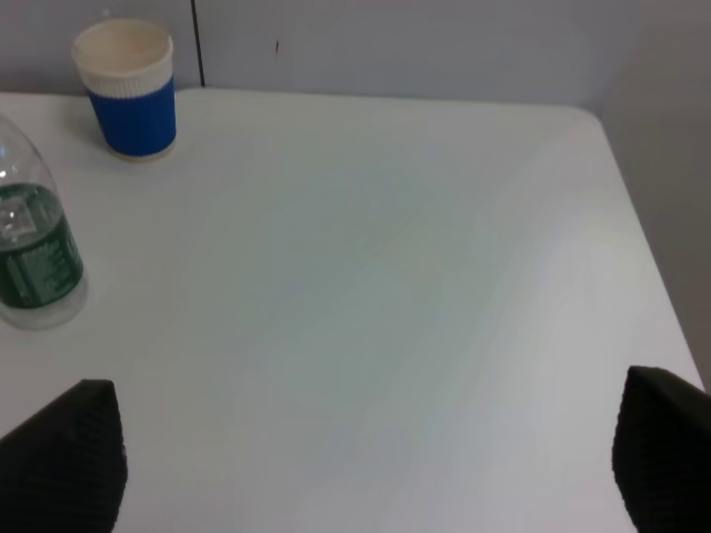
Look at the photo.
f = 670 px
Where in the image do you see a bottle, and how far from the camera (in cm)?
x=34, y=255, 39.1 cm
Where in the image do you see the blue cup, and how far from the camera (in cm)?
x=127, y=89, 50.4 cm
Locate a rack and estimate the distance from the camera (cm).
No rack visible
